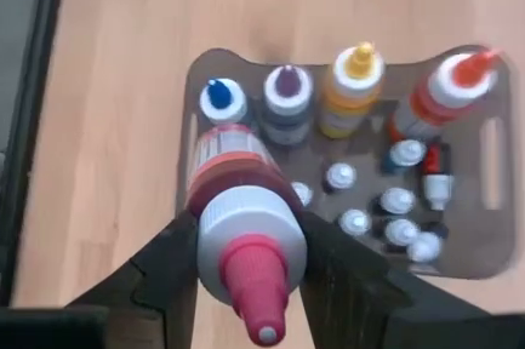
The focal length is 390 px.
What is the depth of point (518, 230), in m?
0.28
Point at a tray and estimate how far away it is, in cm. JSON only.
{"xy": [478, 217], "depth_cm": 29.1}
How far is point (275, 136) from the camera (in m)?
0.28
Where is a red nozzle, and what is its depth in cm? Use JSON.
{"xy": [254, 267], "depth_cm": 8.3}
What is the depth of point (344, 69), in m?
0.23
